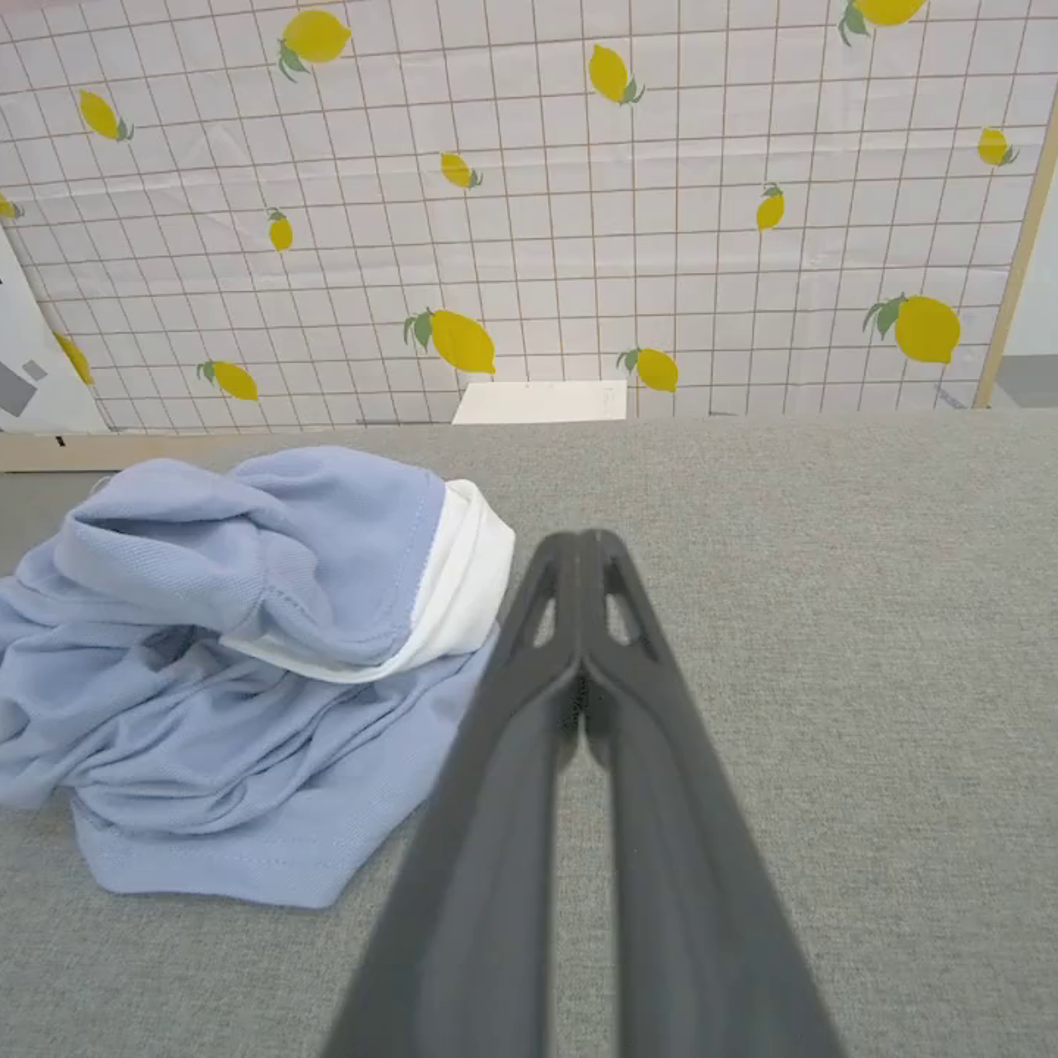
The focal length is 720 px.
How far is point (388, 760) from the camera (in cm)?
22.8
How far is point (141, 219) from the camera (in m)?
0.872
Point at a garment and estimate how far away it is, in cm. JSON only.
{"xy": [204, 676], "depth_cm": 22.8}
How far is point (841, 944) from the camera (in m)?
0.192
